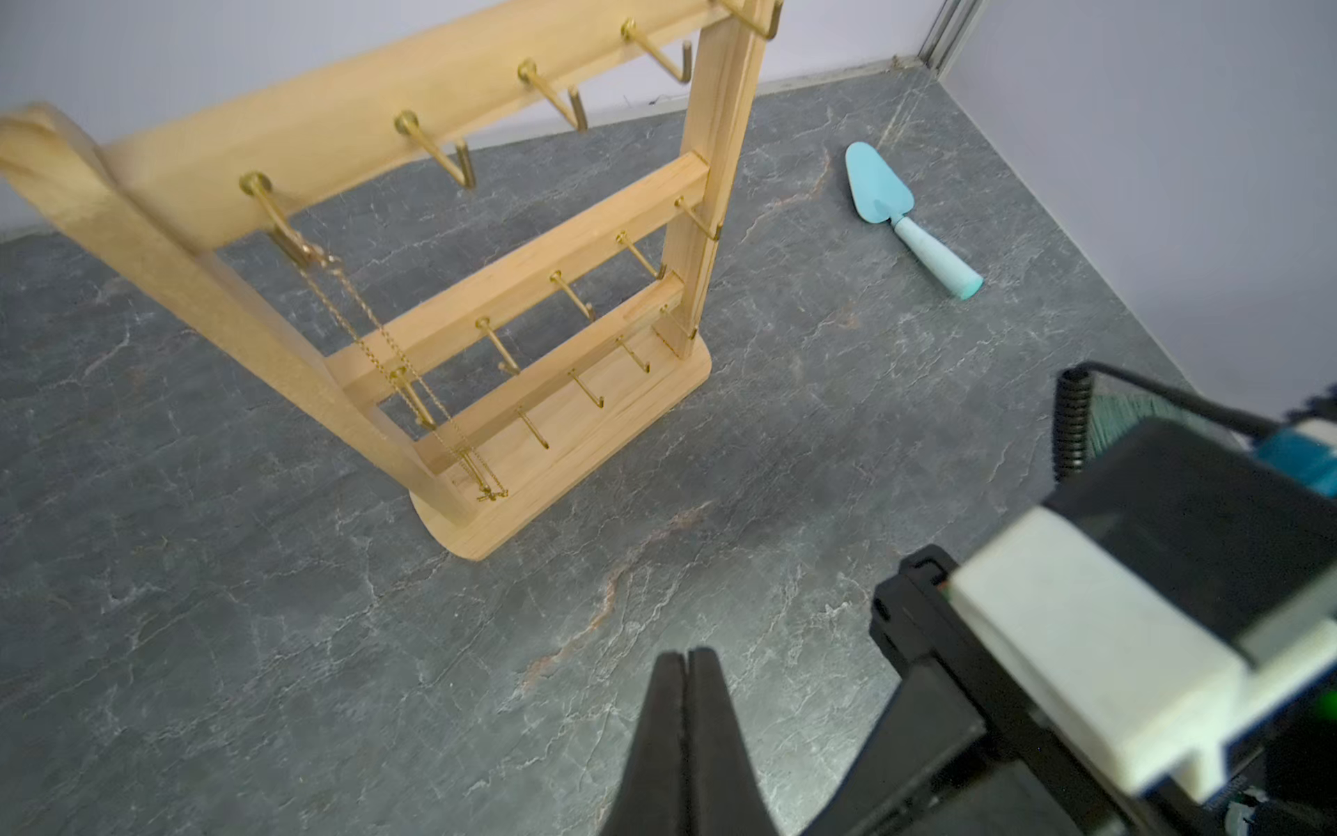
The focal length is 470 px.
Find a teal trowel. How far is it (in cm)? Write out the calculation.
Position in the image: (884, 198)
Edge pixels: (845, 156), (966, 298)
Size in the image = √((966 - 845)² + (298 - 156)²) = 187 px
Actual size ≈ 19.2 cm
Distance from the camera = focal length × actual size / size in the image = 470 × 19.2 / 187 = 48.3 cm
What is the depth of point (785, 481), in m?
0.385
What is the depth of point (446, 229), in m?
0.442
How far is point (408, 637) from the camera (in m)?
0.314
